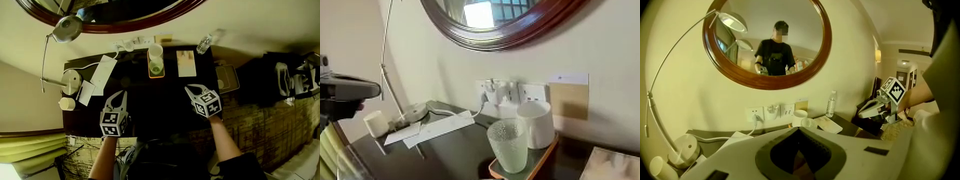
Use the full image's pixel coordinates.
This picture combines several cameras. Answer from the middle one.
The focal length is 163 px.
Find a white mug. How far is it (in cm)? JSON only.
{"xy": [535, 122], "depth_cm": 33.8}
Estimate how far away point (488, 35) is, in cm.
44.4
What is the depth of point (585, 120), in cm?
38.1
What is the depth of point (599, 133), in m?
0.367
